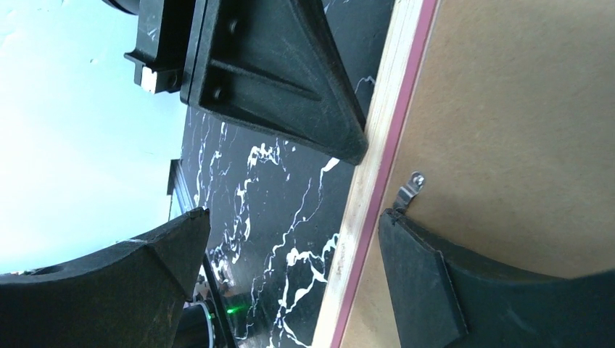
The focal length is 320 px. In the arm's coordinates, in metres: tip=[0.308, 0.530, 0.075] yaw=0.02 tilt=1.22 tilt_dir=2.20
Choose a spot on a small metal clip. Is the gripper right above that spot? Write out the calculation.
Small metal clip: at (410, 188)
Going straight down, the gripper lands at: (343, 210)
Offset right in the picture: about 0.036 m
Offset up in the picture: about 0.012 m
Picture right, in the arm's axes = (cos(yaw), sin(yaw)) = (cos(0.02), sin(0.02)) = (1.000, 0.020)
Picture up, in the arm's axes = (-sin(yaw), cos(yaw)) = (-0.020, 1.000)
Move = offset right * picture right + offset up * picture up = 0.036 * (1.000, 0.020) + 0.012 * (-0.020, 1.000) = (0.036, 0.013) m
New position = tip + move = (0.308, 0.530) + (0.036, 0.013) = (0.344, 0.543) m
Distance to move = sqrt(0.036^2 + 0.013^2) = 0.038 m
Lined up (within 0.02 m)? 0.038 >= 0.02, so no
